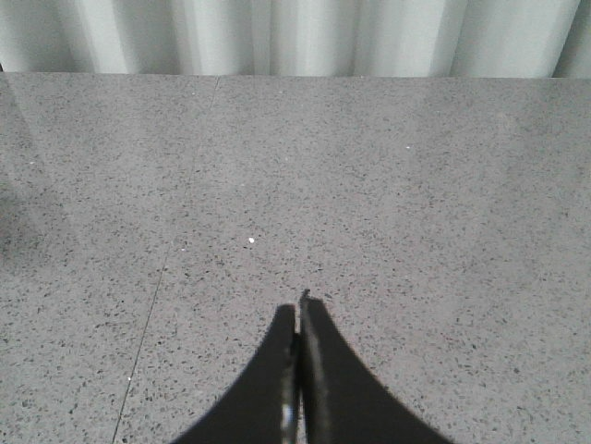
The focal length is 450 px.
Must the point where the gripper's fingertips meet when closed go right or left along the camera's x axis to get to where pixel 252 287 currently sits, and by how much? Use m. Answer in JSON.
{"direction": "left", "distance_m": 0.032}

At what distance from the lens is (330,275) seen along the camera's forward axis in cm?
34.1

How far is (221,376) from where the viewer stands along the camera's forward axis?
278 mm

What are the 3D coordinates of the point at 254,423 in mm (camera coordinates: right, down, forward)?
(-5, 30, 66)

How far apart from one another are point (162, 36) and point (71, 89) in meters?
0.132

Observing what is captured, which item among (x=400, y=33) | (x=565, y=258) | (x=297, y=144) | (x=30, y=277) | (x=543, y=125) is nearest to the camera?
(x=30, y=277)

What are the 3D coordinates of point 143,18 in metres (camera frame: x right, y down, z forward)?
(-0.184, -0.238, 0.565)

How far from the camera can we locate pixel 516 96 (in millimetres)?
565

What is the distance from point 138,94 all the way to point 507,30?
1.537 ft

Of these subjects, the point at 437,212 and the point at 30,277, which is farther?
the point at 437,212

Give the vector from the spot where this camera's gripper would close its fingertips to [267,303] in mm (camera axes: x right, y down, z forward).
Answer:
(-21, 33, 203)

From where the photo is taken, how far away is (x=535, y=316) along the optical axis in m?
0.316

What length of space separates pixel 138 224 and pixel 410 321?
0.229 m

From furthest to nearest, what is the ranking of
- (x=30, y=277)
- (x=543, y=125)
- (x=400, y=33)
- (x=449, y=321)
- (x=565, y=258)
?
(x=400, y=33)
(x=543, y=125)
(x=565, y=258)
(x=30, y=277)
(x=449, y=321)

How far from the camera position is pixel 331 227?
0.380 meters

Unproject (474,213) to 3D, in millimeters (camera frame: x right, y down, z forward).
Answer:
(158, 2, 398)

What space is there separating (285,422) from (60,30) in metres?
0.663

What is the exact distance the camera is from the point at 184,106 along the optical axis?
20.98 inches

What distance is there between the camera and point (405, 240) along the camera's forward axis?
370mm

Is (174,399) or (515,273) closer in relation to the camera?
(174,399)

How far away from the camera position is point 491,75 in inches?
24.48

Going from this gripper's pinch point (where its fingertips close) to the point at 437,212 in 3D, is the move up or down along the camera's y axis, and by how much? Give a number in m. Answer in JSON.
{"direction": "up", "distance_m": 0.031}

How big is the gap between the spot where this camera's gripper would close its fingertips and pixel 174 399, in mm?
184

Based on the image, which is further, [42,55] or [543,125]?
[42,55]

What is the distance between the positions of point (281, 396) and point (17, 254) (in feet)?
1.144

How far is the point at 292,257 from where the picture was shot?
1.161ft

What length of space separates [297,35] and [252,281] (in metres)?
0.366
